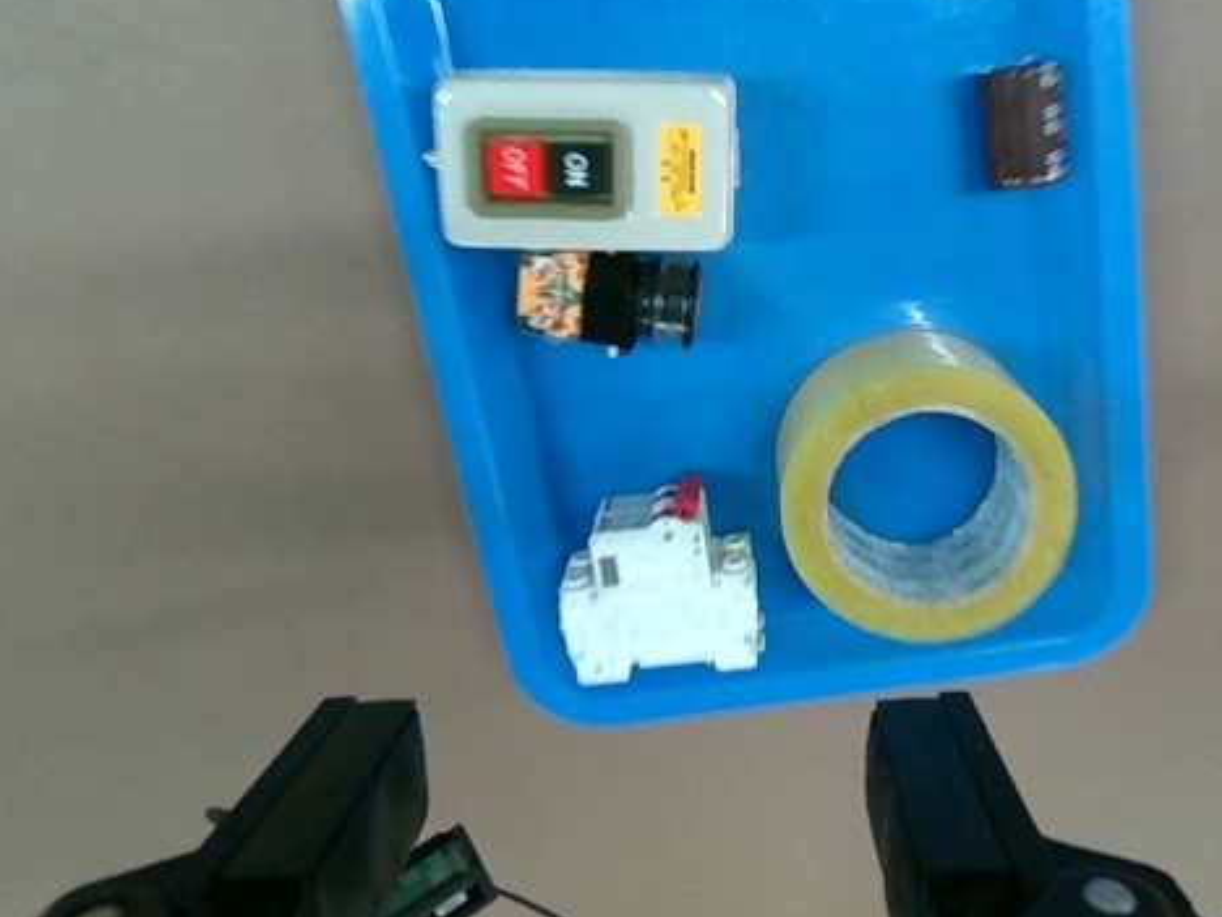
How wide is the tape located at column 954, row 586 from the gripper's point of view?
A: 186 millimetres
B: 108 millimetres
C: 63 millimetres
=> B: 108 millimetres
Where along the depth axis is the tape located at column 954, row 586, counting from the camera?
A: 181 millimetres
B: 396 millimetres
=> B: 396 millimetres
